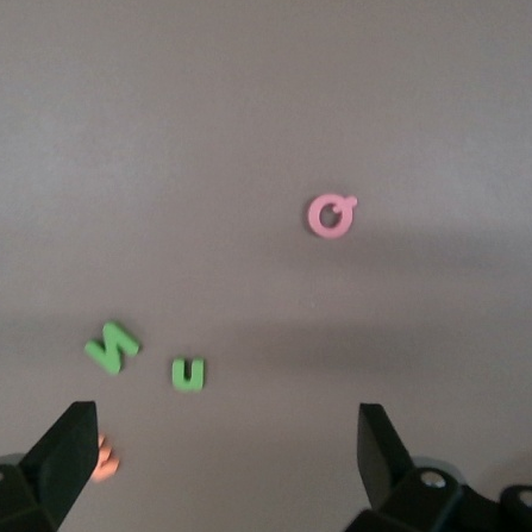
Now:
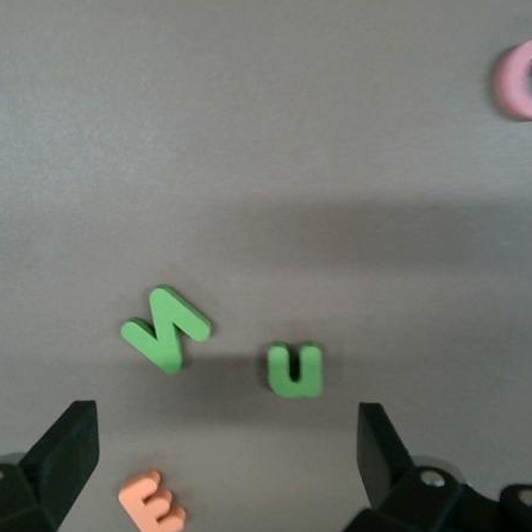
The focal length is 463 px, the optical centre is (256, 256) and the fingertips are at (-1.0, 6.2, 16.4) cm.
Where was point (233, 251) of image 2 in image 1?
[155, 302]
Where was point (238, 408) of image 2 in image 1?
[153, 397]
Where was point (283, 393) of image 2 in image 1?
[180, 388]
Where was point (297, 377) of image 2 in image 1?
[188, 378]
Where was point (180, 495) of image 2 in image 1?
[116, 450]
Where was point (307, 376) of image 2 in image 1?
[195, 378]
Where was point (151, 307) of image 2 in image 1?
[104, 333]
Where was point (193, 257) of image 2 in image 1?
[131, 303]
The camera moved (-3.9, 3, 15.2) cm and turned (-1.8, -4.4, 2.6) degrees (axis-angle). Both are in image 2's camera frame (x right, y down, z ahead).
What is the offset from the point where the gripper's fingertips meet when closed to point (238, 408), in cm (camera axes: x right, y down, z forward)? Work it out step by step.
Match in image 1: (153, 397)
Lens distortion: small
Corrected for the turn = (153, 397) rotated by (1.8, 4.4, -2.6) degrees = (196, 383)
Shift in x = 196 − 238 = -42 px
Pixels from centre = 196 − 256 = -60 px
Depth = (focal length × move right − pixels from centre × move ahead) ÷ shift = (463 × (-3.9) − (-60) × 15.2) ÷ (-42) = (-1805.7 − (-912)) ÷ (-42) = -893.7 ÷ (-42) = 21.3 cm
Right of the camera = (x − centre x) × depth ÷ focal length = (238 − 256) × 21.3 ÷ 463 = -0.8 cm
Down from the camera = (y − centre y) × depth ÷ focal length = (408 − 256) × 21.3 ÷ 463 = 7.0 cm
From the fingertips = (right, down, depth) − fingertips = (-0.8, 7.0, 21.3) − (-1.0, 6.2, 16.4) = (0.2, 0.8, 4.9) cm
Would closing now pinch that exact spot? no
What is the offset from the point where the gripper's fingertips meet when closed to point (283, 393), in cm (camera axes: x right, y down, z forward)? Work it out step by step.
Match in image 1: (180, 388)
Lens distortion: small
Corrected for the turn = (180, 388) rotated by (1.8, 4.4, -2.6) degrees = (222, 374)
Shift in x = 222 − 283 = -61 px
Pixels from centre = 222 − 256 = -34 px
Depth = (focal length × move right − pixels from centre × move ahead) ÷ shift = (463 × (-3.9) − (-34) × 15.2) ÷ (-61) = (-1805.7 − (-516.8)) ÷ (-61) = -1288.9 ÷ (-61) = 21.1 cm
Right of the camera = (x − centre x) × depth ÷ focal length = (283 − 256) × 21.1 ÷ 463 = 1.2 cm
Down from the camera = (y − centre y) × depth ÷ focal length = (393 − 256) × 21.1 ÷ 463 = 6.2 cm
From the fingertips = (right, down, depth) − fingertips = (1.2, 6.2, 21.1) − (-1.0, 6.2, 16.4) = (2.2, 0.0, 4.7) cm
Would closing now pinch that exact spot? no
